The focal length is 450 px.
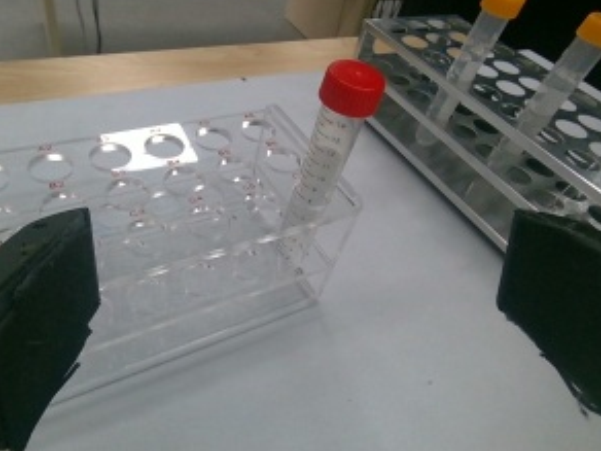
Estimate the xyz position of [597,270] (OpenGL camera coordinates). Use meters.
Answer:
(0.048, -0.007, -0.078)

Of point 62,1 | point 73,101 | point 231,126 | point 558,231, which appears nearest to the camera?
point 558,231

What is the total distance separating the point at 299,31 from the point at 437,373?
2.237m

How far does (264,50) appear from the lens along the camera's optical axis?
0.483m

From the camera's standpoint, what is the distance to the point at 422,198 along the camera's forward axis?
326 mm

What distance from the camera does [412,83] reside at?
337 millimetres

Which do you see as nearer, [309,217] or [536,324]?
[536,324]

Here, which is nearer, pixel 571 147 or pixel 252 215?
pixel 252 215

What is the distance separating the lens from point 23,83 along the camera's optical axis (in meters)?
0.351

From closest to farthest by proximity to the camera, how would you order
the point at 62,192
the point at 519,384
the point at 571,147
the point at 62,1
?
1. the point at 62,192
2. the point at 519,384
3. the point at 571,147
4. the point at 62,1

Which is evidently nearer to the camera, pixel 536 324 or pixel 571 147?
pixel 536 324

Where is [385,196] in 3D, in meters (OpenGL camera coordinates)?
(0.058, 0.020, -0.320)

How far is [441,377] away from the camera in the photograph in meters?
0.230

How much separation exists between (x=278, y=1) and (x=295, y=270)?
2588mm

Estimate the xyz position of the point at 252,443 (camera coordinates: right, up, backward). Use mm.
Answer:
(-20, -90, -184)

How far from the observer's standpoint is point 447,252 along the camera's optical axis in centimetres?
29.4

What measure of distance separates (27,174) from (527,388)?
253 mm

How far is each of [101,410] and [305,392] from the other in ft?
0.292

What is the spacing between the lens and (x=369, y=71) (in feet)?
0.514

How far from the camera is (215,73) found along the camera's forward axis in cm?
42.9

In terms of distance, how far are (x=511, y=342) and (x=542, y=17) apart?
3.845ft

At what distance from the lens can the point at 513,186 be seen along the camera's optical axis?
0.279 meters

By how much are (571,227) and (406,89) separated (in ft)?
0.897
